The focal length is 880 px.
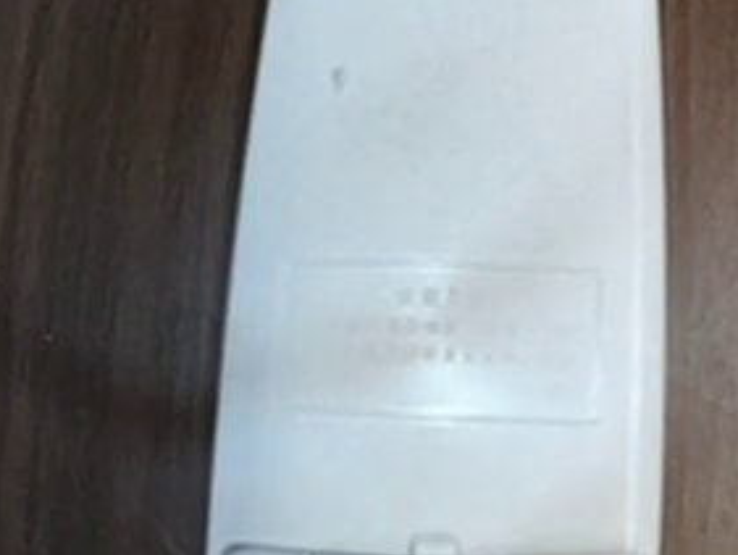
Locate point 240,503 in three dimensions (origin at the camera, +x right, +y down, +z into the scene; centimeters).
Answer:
(-1.4, 2.5, 9.6)

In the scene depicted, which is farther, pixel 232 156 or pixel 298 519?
pixel 232 156

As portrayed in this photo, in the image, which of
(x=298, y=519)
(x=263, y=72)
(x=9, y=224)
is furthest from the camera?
(x=9, y=224)

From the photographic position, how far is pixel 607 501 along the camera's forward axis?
3.54 inches

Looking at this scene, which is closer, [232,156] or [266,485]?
[266,485]

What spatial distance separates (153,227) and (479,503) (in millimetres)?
68

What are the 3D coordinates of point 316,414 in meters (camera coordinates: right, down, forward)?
(-0.006, 0.015, 0.097)

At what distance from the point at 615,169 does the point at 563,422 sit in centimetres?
3.1

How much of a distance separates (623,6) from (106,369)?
89 millimetres

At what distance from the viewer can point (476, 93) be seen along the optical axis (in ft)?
0.346

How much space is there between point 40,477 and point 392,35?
8.1 centimetres

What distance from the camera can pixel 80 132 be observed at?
0.457 feet

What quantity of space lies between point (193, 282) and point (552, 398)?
59mm

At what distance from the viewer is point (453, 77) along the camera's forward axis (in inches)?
4.19

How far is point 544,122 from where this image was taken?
4.06 inches

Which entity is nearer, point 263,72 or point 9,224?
point 263,72

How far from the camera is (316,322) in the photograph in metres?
0.100

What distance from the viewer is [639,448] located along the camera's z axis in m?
0.092

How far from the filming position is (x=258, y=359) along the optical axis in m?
0.100

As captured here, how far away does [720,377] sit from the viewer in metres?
0.111

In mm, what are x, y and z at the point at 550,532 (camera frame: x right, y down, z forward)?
(19, 27, 89)

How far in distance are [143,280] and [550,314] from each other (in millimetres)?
63

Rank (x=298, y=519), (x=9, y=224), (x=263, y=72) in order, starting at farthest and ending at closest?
1. (x=9, y=224)
2. (x=263, y=72)
3. (x=298, y=519)
